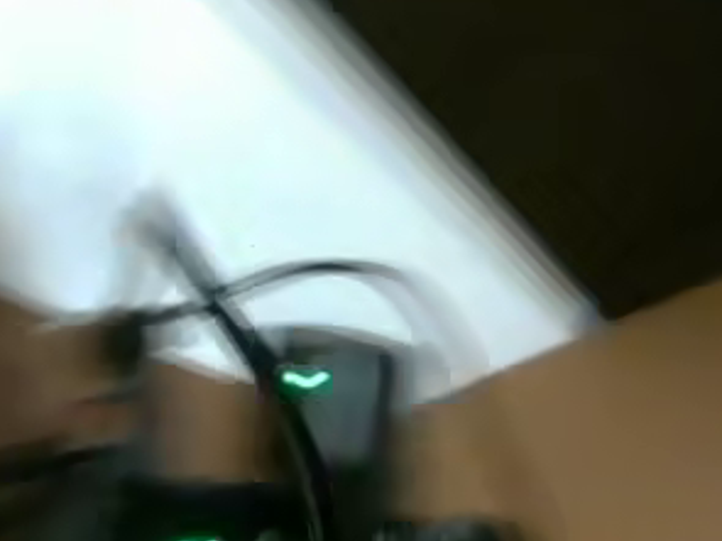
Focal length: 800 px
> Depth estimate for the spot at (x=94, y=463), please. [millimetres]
343mm
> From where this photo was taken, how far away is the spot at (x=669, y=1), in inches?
42.2in
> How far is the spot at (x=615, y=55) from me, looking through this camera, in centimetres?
108.6cm
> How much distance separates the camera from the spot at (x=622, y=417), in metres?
1.023m
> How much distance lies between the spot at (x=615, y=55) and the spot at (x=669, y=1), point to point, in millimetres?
96mm
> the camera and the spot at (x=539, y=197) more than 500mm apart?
Yes
